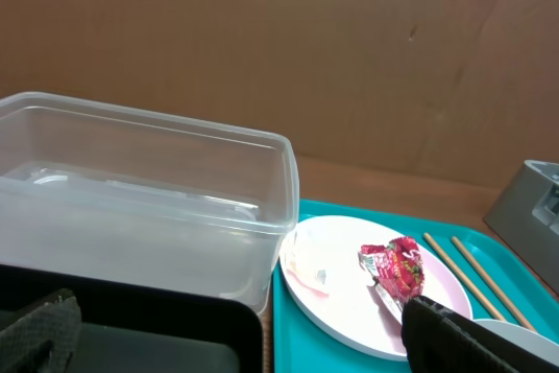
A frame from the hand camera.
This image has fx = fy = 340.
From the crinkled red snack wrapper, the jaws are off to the left as seen in the photo.
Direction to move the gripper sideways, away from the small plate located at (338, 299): left.
